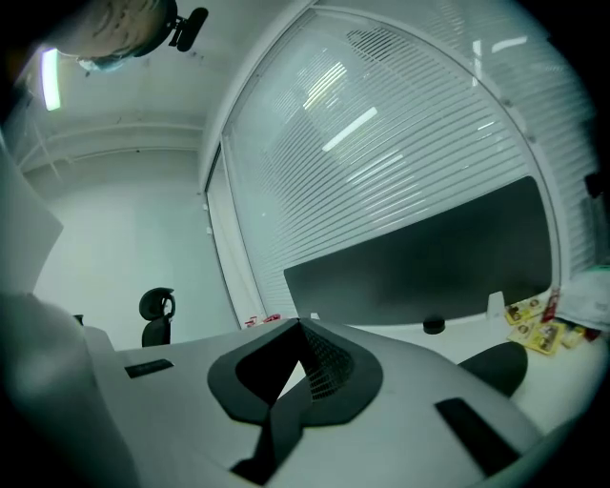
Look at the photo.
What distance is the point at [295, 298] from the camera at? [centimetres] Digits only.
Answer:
58.3
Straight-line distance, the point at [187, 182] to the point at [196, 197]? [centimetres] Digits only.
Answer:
28.8
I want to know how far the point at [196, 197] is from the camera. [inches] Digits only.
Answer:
62.3
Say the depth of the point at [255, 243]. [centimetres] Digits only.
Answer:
80.7
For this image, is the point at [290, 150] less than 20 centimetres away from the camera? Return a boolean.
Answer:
false
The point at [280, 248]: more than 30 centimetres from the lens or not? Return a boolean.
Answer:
true
